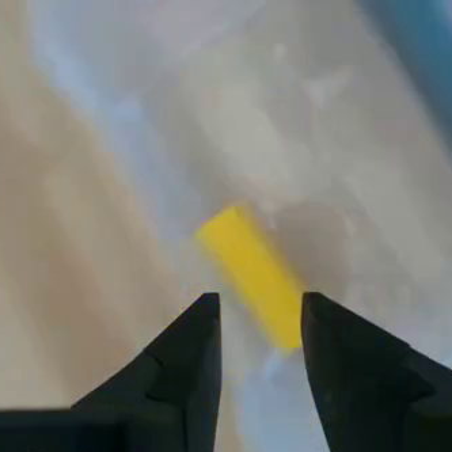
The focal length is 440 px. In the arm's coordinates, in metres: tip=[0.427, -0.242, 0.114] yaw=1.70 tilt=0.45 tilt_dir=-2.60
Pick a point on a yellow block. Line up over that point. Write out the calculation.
Yellow block: at (251, 274)
Spot straight below the gripper: (285, 293)
Gap right in the image ≈ -0.015 m
Gap up in the image ≈ 0.008 m
Image right, in the arm's axes = (cos(yaw), sin(yaw)) = (cos(1.70), sin(1.70)) = (-0.129, 0.992)
Image up, in the arm's axes = (-sin(yaw), cos(yaw)) = (-0.992, -0.129)
Move = gap right × image right + gap up × image up = -0.015 × (-0.129, 0.992) + 0.008 × (-0.992, -0.129) = (-0.006, -0.016) m
Target = tip + move = (0.427, -0.242) + (-0.006, -0.016) = (0.421, -0.258) m
Distance to move = √((-0.006)² + (-0.016)²) = 0.017 m
Lined up to begin with (within 0.02 m)? 0.017 < 0.02, so yes
